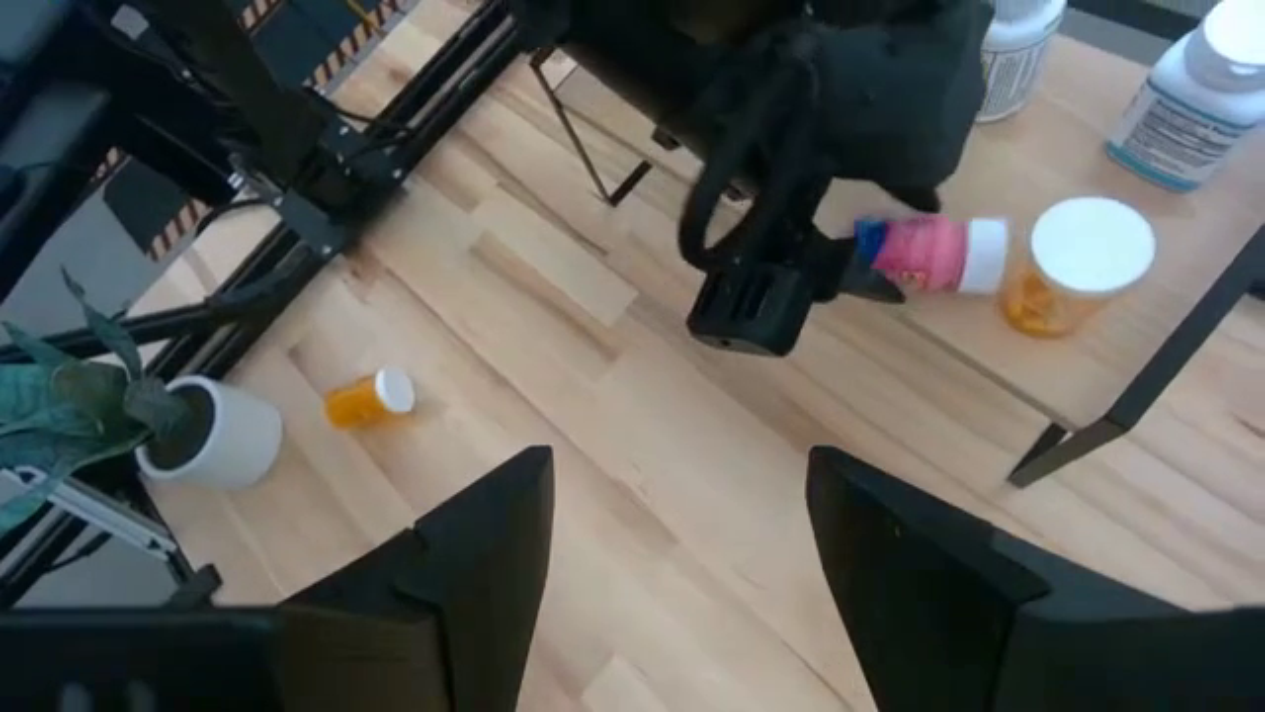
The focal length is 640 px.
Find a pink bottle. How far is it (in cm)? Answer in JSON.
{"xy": [937, 254], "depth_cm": 32.2}
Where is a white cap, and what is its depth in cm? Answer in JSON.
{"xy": [1092, 234], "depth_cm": 27.2}
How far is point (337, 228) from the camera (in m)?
0.663
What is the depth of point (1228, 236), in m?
0.317
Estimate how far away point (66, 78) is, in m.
0.816
